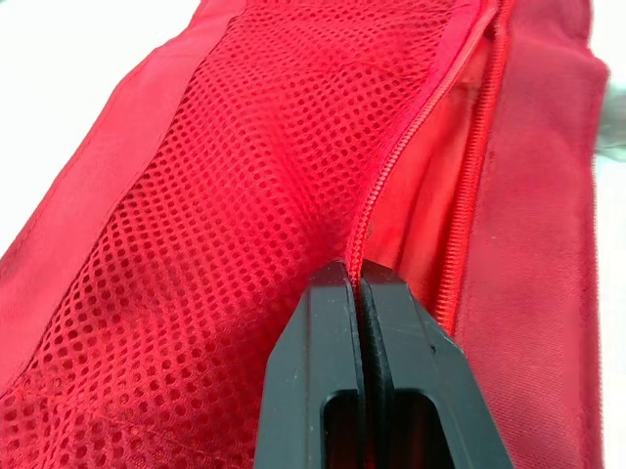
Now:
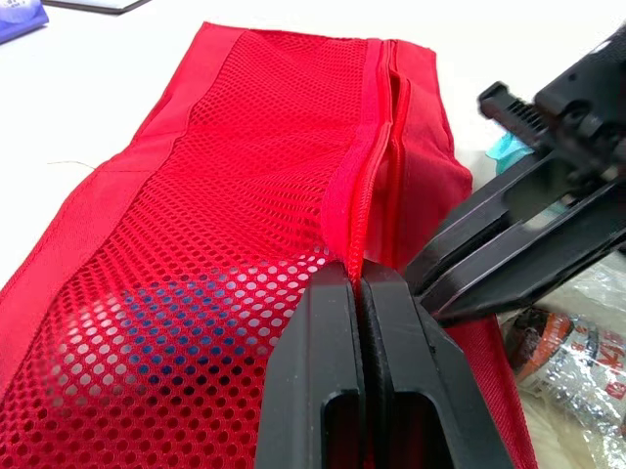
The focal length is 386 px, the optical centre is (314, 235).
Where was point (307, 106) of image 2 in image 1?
out of view
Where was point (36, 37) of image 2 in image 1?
out of view
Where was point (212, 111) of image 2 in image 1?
out of view
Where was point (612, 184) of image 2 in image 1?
out of view
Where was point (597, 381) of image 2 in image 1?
out of view
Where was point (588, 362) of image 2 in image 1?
out of view
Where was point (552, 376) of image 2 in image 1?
out of view
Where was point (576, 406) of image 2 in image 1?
out of view
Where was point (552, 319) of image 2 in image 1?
out of view
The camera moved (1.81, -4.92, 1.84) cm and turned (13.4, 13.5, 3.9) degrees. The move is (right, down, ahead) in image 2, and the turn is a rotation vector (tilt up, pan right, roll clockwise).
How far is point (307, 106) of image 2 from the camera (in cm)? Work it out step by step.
Match in image 1: out of view, so can't triangulate
Estimated depth: about 20.0 cm
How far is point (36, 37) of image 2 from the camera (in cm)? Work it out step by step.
Match in image 1: out of view, so can't triangulate
Estimated depth: about 31.7 cm
